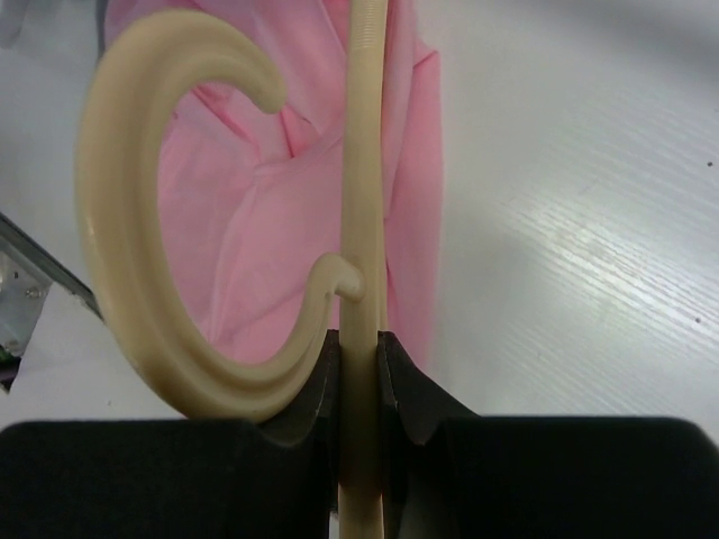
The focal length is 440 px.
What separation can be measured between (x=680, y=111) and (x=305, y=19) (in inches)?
8.59

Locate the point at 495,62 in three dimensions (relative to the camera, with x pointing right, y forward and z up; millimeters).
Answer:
(78, 268, 130)

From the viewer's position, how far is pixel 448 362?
28.7cm

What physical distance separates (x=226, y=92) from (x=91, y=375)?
0.898ft

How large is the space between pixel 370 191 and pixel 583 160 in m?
0.178

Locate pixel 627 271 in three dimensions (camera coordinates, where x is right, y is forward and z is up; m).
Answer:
(0.149, 0.251, 0.002)

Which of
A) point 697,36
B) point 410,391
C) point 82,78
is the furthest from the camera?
point 82,78

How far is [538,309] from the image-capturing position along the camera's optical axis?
26.8 centimetres

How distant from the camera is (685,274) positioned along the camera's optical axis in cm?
24.2

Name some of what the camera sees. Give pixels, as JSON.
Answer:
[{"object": "peach-tan hanger", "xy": [363, 170]}]

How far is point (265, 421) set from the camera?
0.076 meters

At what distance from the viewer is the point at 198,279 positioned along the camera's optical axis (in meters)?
0.326

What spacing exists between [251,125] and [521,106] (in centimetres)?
17.4

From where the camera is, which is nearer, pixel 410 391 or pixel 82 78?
pixel 410 391

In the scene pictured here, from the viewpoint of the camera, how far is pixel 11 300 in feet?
1.307

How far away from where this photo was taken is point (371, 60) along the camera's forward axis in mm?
151

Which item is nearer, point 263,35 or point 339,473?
point 339,473

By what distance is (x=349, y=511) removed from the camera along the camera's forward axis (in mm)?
101
